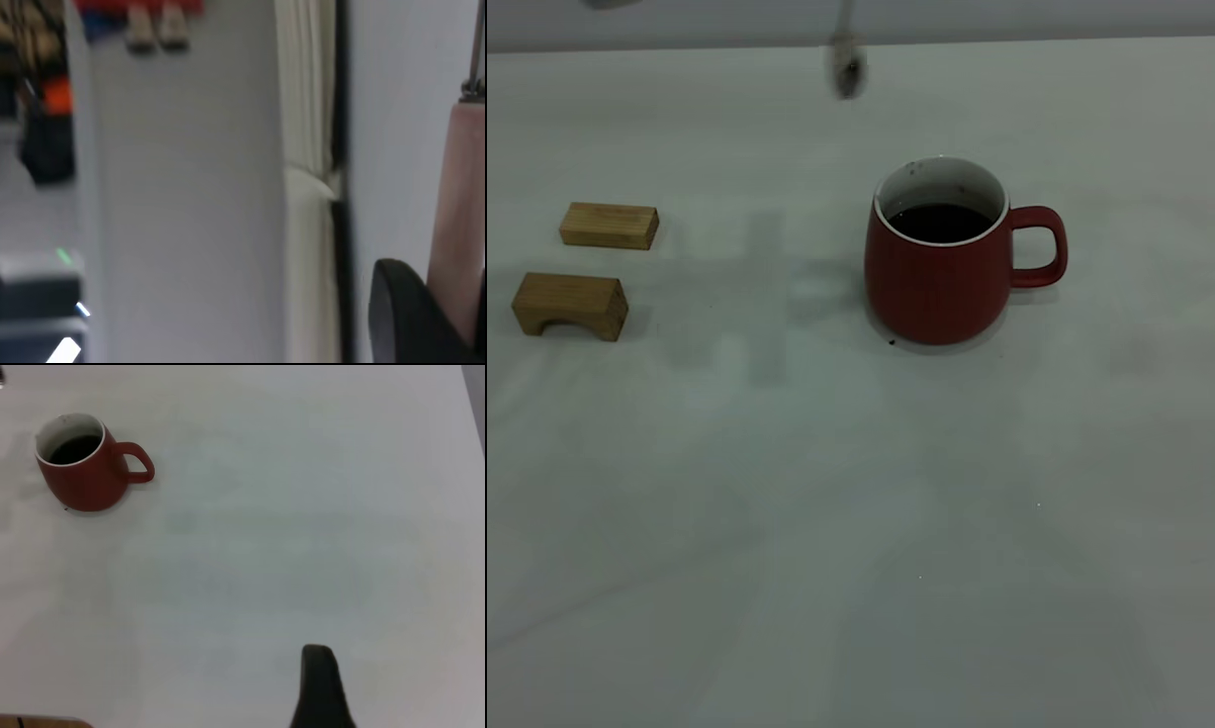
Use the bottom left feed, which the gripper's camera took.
Question: Hey, how wide's the red cup seen at (82, 471) in centimetres? No need to be exact. Leave out the unit.
Answer: 9

